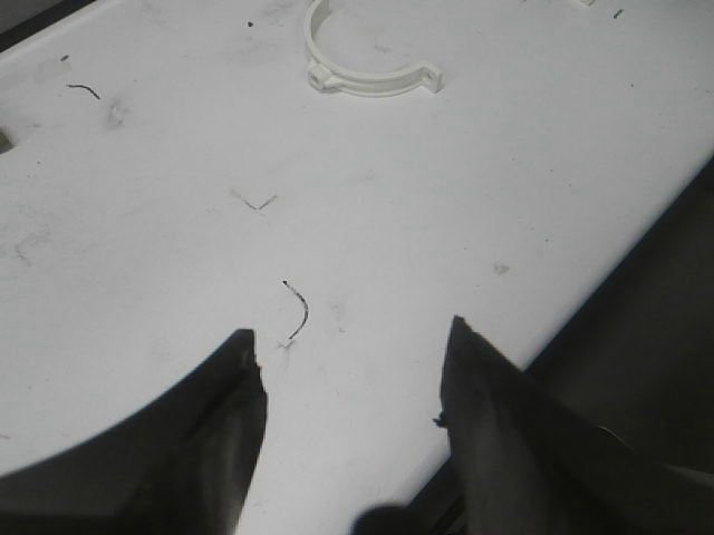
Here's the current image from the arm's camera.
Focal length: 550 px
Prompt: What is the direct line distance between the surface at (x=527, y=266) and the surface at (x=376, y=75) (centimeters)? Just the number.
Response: 19.2

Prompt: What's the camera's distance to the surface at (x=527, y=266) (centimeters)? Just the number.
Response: 37.8

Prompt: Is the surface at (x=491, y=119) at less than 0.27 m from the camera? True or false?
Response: false

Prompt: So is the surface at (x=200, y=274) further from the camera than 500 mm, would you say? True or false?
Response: false

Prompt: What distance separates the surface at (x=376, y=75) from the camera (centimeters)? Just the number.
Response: 44.0

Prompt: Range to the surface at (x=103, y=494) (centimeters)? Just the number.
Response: 6.2

